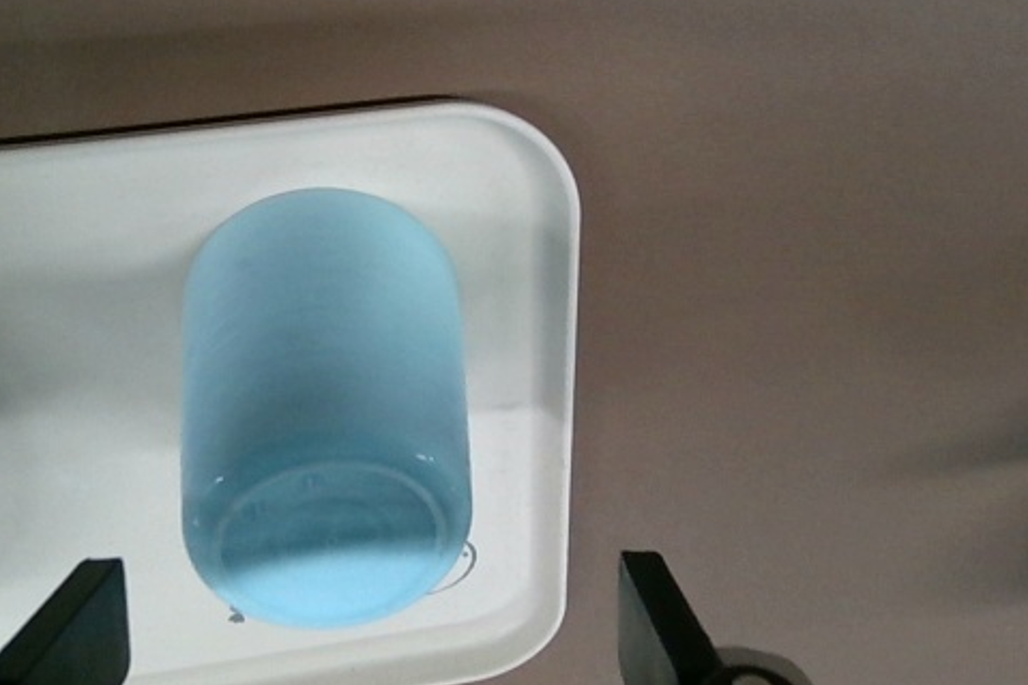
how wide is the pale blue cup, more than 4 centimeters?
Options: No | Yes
Yes

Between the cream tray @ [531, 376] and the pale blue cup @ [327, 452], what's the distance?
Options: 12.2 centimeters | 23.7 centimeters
12.2 centimeters

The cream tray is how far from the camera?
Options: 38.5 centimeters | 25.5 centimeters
25.5 centimeters

